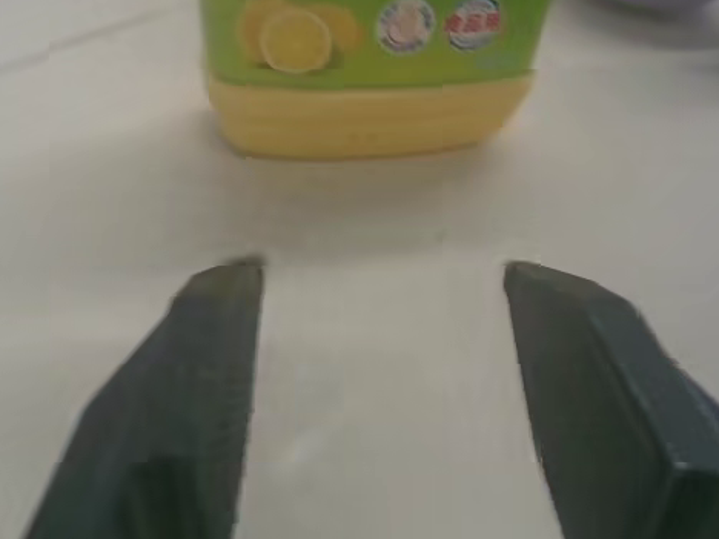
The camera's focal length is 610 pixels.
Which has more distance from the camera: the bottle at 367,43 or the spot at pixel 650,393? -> the bottle at 367,43
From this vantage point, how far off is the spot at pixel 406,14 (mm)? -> 201 mm
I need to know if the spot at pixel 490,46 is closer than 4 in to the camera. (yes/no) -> no
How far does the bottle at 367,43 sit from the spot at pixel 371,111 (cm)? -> 2.8 cm
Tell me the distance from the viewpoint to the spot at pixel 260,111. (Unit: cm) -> 22.0 cm
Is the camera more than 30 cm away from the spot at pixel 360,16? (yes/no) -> no
